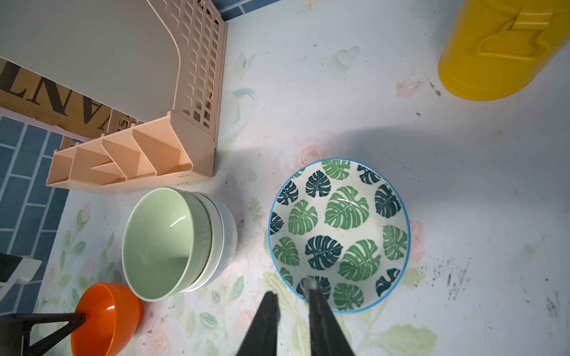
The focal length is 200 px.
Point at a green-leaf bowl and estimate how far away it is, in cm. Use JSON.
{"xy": [339, 227], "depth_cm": 22.3}
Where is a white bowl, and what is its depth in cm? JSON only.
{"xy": [226, 234], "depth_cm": 25.0}
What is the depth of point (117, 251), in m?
0.41
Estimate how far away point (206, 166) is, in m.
0.34
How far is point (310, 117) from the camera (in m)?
0.31
